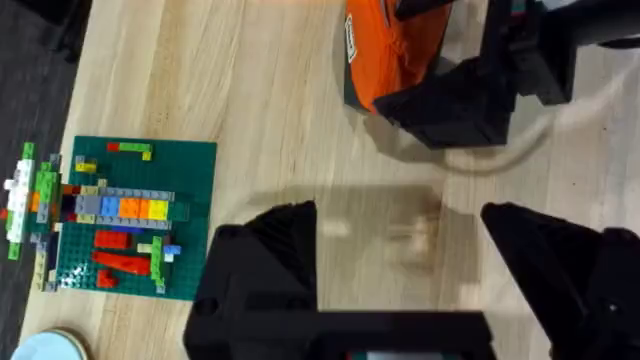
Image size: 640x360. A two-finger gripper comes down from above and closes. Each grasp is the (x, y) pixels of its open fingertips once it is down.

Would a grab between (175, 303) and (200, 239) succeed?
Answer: No

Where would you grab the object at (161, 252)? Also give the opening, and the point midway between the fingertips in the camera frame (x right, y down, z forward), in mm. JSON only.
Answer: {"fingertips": [[139, 261], [202, 247]], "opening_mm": 66, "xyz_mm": [-146, 71, 363]}

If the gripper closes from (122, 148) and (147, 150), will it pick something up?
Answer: No

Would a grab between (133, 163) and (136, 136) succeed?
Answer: Yes

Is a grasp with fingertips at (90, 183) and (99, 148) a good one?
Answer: Yes

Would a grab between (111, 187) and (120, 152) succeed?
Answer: No

